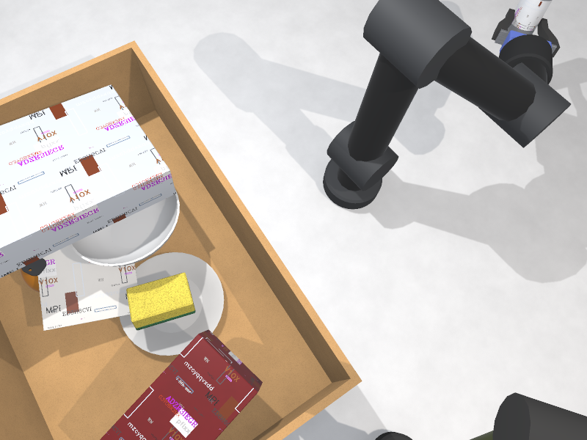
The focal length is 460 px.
Of the bottle located at [528, 15] and the sponge located at [160, 301], which is a longer way from the camera?

bottle

Measure the straight-line distance from the bottle located at [528, 15] to point [39, 226]. [cm] Number only.

80.3

Point [24, 128] is how far from the camera? [cm] Number only.

64.8

What distance is point [125, 202] from the camera at? [cm] Number only.

62.0

